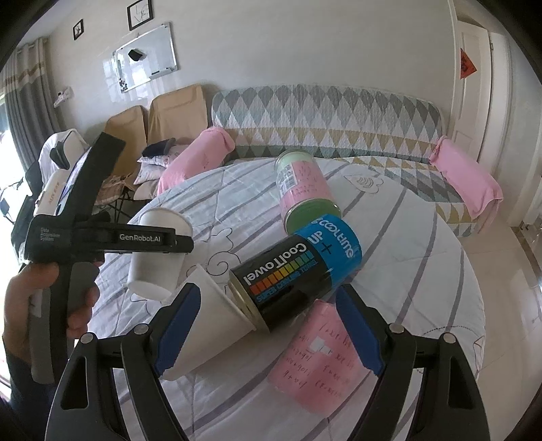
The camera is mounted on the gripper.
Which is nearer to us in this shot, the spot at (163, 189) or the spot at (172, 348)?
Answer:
spot at (172, 348)
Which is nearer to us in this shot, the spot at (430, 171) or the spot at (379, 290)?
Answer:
spot at (379, 290)
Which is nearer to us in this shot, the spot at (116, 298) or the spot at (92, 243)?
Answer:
spot at (92, 243)
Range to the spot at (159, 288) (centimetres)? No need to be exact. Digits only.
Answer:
18
